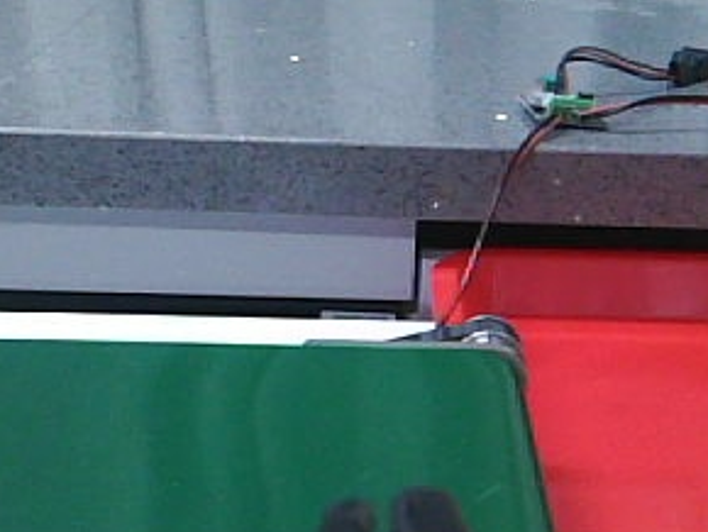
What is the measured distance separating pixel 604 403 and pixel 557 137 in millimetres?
131

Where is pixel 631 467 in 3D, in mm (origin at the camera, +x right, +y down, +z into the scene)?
(111, 80, 479)

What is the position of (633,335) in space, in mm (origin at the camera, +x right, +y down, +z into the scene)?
(137, 34, 586)

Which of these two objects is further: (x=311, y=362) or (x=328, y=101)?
(x=328, y=101)

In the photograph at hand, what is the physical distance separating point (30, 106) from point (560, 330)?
286 mm

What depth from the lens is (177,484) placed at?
0.348 meters

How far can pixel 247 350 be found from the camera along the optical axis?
42.3cm

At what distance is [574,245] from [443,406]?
226 millimetres

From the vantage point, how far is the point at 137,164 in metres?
0.569

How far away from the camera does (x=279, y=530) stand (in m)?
0.328

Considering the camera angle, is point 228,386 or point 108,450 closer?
point 108,450

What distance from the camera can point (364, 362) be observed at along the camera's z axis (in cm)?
41.5

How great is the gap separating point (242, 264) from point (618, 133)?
0.646 feet

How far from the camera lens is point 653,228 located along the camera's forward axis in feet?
1.883

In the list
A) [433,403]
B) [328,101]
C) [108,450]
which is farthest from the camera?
[328,101]

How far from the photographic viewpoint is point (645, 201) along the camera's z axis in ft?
1.860

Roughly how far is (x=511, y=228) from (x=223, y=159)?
144 mm

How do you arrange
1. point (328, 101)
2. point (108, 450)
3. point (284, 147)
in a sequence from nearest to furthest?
point (108, 450)
point (284, 147)
point (328, 101)

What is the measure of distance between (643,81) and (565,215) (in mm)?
141

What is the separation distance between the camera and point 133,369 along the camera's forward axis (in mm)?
410

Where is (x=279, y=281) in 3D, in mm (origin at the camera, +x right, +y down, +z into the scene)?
(-38, 8, 607)

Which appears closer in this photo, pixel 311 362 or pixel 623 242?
pixel 311 362

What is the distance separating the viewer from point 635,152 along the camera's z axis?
559 mm
